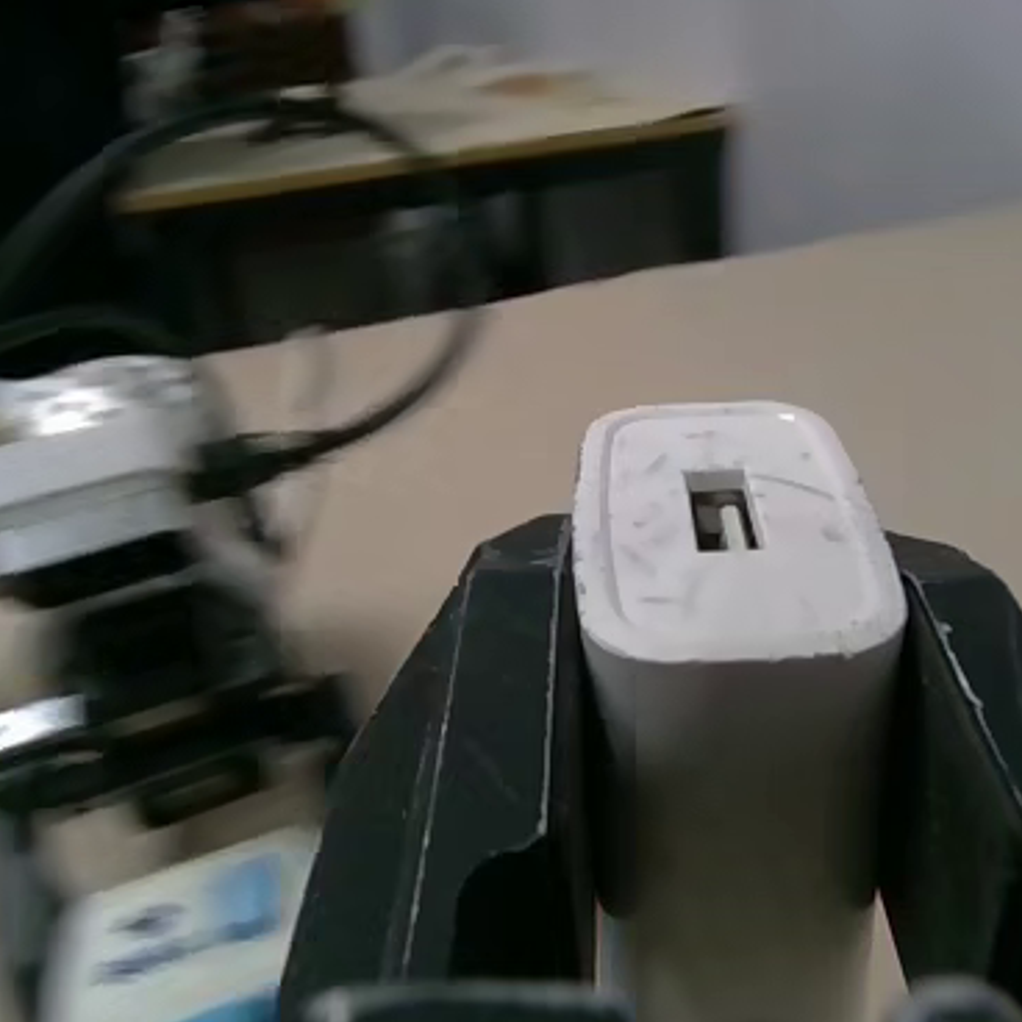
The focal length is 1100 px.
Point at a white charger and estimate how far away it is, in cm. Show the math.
Pixel: (742, 612)
Endpoints: (610, 745), (884, 727)
Span in the image = √((884 - 610)² + (745 - 727)²) = 275 px
Real span ≈ 1.8 cm
Depth = focal length · real span / span in the image = 1100 · 1.8 / 275 = 7.2 cm
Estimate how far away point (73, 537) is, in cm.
23.7
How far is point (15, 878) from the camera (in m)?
0.24
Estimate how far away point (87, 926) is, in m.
0.23
